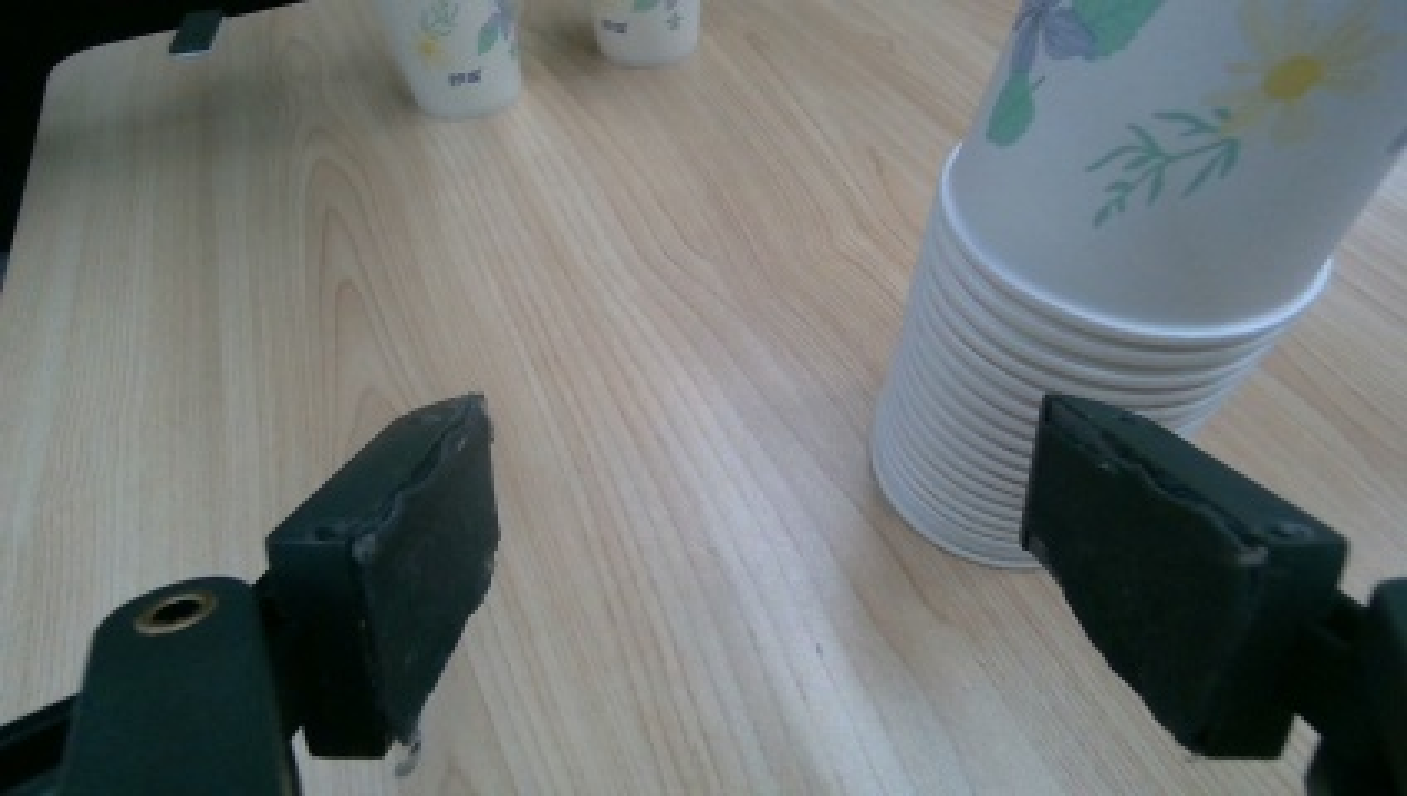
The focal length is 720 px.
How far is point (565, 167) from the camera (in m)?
0.318
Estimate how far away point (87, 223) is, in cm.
30.7
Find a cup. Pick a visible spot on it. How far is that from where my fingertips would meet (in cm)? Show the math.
Where the fingertips would meet: at (759, 439), depth ≈ 11.2 cm
Cup: at (452, 38), depth ≈ 31.4 cm
Ahead = object depth - fingertip depth = 31.4 - 11.2 = 20.2 cm
Right of the fingertips ≈ -11.8 cm
Down from the fingertips ≈ -16.4 cm
Straight-line distance = sqrt(ahead^2 + right^2 + down^2) = sqrt(20.2^2 + (-11.8)^2 + (-16.4)^2) = 28.6 cm
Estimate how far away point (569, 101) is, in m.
0.350
